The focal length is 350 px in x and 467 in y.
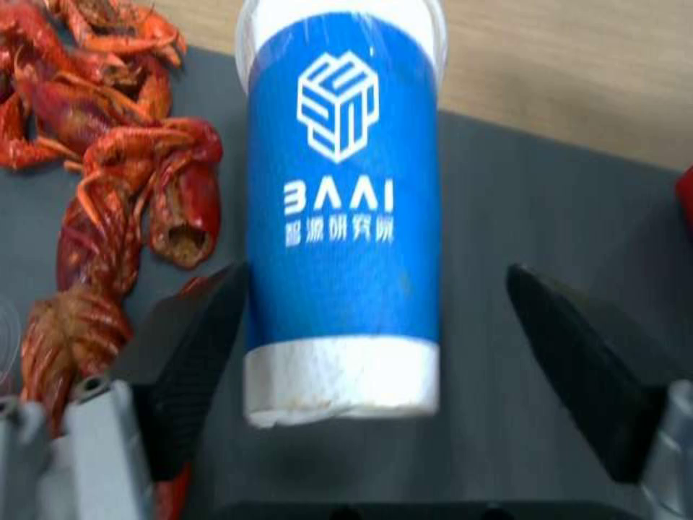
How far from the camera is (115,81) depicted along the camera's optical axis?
0.595 ft

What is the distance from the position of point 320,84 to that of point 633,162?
0.233 m

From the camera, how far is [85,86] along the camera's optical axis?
173 mm

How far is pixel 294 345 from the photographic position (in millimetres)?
109

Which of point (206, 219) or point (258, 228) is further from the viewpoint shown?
point (206, 219)

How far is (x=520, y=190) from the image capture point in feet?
0.697

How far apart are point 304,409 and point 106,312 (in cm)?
7.8

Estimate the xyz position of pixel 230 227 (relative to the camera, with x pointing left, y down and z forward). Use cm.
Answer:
(6.0, -1.3, 17.9)

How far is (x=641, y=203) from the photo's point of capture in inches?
8.58

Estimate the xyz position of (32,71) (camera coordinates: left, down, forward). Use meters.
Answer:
(0.154, -0.070, 0.171)

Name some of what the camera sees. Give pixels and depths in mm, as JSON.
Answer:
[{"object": "grey mat", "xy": [491, 217], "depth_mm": 200}, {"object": "blue-and-white cup", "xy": [343, 217], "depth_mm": 112}]

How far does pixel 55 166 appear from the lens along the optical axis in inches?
6.89

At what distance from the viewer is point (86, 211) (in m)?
0.141

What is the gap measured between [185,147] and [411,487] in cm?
15.1

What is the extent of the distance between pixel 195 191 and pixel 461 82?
194 mm

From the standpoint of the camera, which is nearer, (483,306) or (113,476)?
(113,476)

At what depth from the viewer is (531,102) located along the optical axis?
9.97 inches
